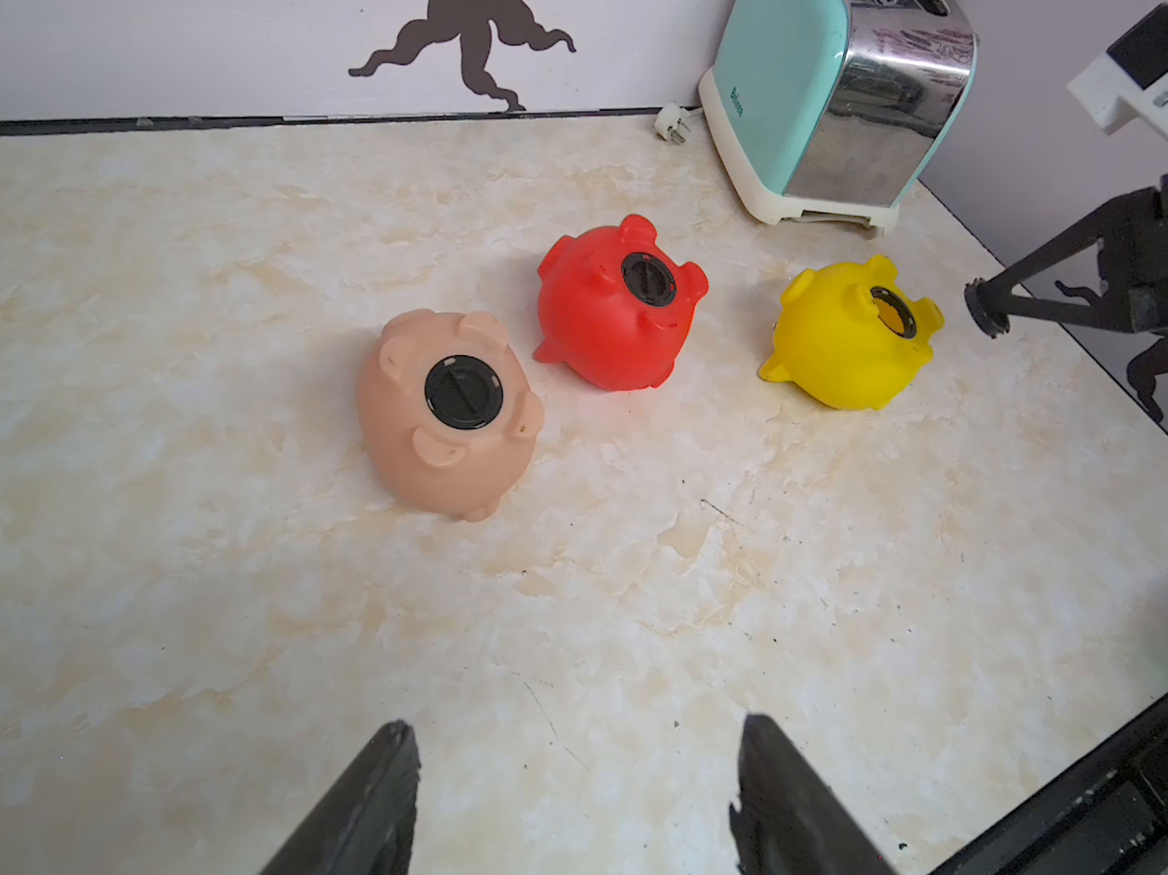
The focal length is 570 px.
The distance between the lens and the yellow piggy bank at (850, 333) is 42.2 cm.
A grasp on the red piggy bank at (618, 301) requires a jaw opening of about 11.5 cm.
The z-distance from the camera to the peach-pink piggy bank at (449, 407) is 31.4 cm.
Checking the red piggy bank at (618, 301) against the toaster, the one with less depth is the red piggy bank.
